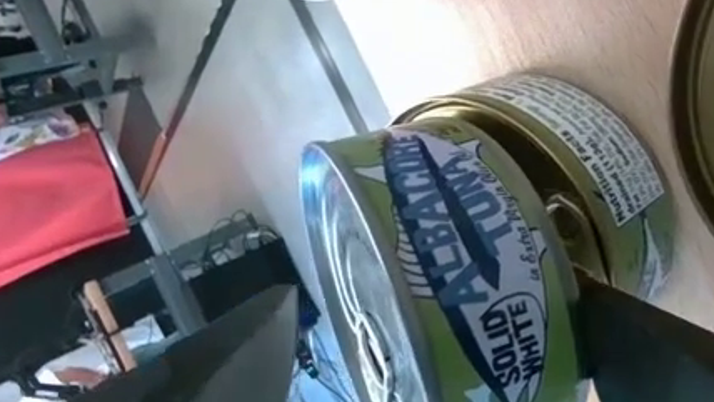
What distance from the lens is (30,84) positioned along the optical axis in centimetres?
301.3

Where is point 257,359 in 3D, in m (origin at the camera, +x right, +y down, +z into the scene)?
(-0.015, 0.024, 0.082)

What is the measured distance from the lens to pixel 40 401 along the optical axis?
2.973 metres

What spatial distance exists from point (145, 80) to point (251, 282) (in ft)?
4.965

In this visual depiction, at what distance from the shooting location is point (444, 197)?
0.326 feet

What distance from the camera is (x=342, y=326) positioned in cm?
14.8

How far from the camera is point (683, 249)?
0.130m

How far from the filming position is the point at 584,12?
0.425 feet

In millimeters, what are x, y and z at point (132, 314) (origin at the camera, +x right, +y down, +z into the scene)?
(-1057, 539, 2614)

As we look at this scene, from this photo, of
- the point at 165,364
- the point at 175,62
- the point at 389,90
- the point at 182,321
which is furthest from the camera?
the point at 175,62

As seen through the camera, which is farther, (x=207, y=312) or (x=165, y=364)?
(x=207, y=312)

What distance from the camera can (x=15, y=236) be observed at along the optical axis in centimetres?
393.0

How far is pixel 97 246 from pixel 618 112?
177.80 inches

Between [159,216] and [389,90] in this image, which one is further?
[159,216]

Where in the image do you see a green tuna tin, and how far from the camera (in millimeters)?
[432,336], 89 millimeters

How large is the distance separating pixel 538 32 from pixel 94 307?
2.575 metres

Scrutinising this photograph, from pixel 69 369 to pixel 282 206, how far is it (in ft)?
5.724

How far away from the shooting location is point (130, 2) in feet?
9.811
